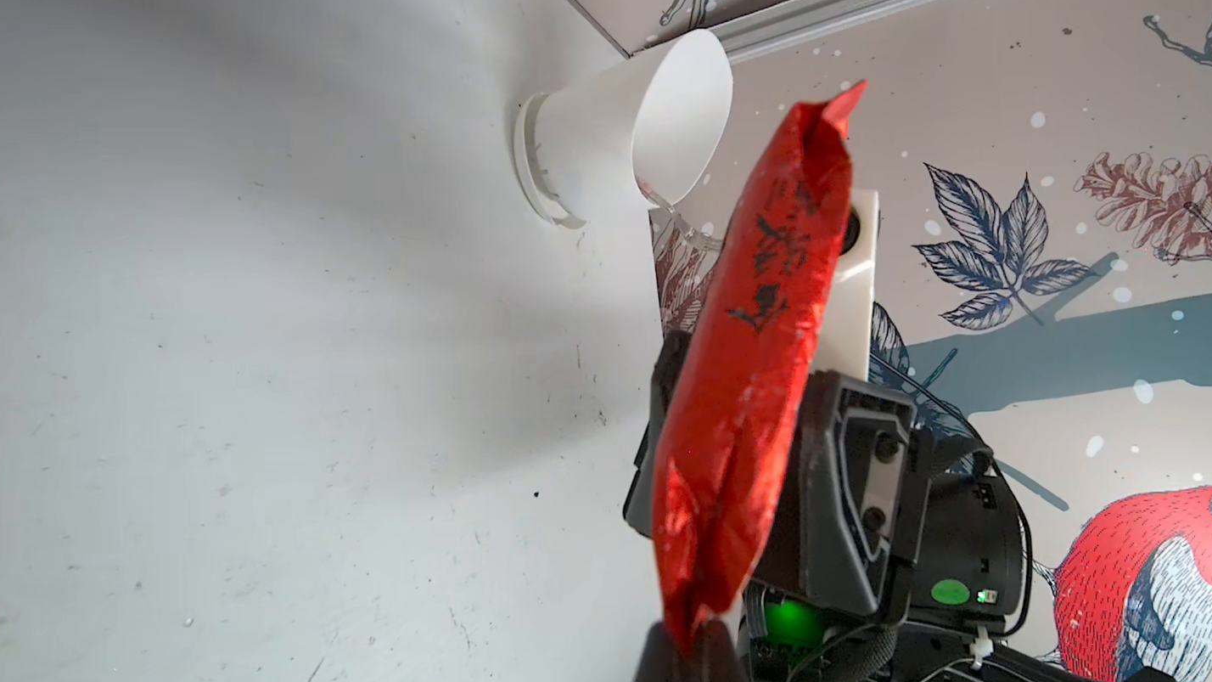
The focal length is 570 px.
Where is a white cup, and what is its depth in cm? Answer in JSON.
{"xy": [617, 140], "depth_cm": 45.1}
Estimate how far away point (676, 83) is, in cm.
49.5
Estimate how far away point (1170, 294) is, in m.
0.638
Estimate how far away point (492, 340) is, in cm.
43.4
